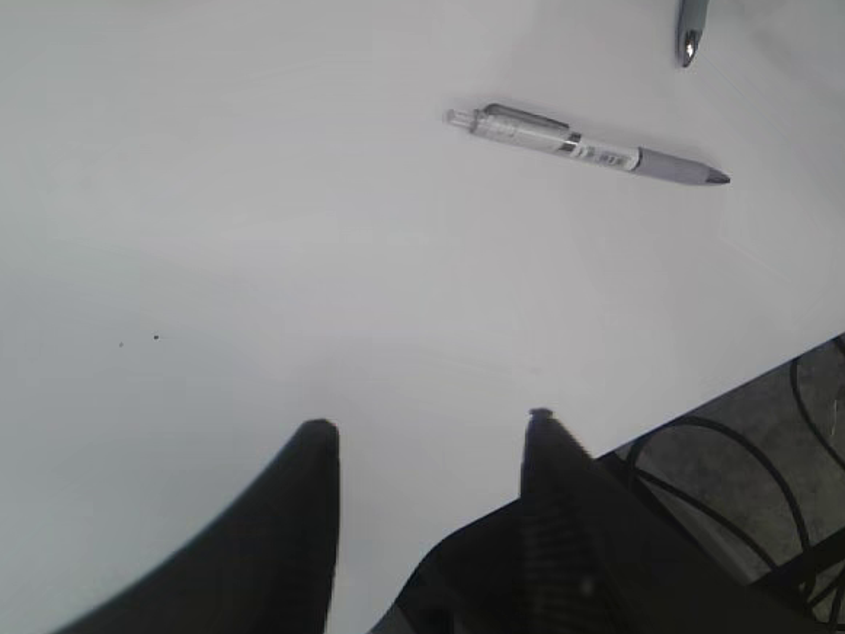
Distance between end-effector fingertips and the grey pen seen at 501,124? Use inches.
8.8 inches
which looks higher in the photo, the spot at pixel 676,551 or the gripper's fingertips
the gripper's fingertips
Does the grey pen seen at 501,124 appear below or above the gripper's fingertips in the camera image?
above
